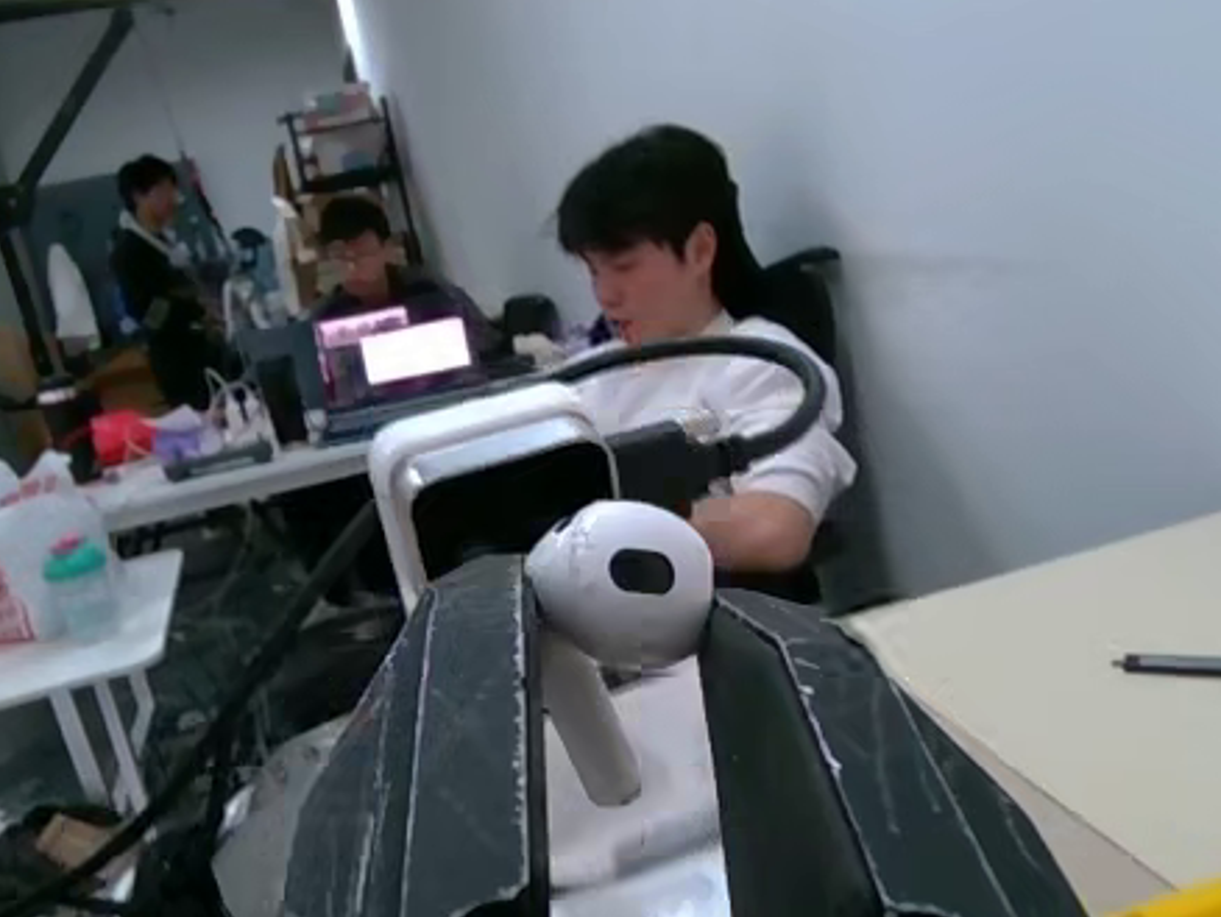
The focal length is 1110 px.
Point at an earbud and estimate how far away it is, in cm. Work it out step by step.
Location: (623, 572)
Edge pixels: (620, 503), (620, 667)
Apparent span = 667 - 503 = 164 px
True span ≈ 1.5 cm
Depth = focal length × true span / apparent span = 1110 × 1.5 / 164 = 10.2 cm
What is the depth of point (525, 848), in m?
0.062
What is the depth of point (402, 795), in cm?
6.5
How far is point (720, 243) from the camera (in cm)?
124.6
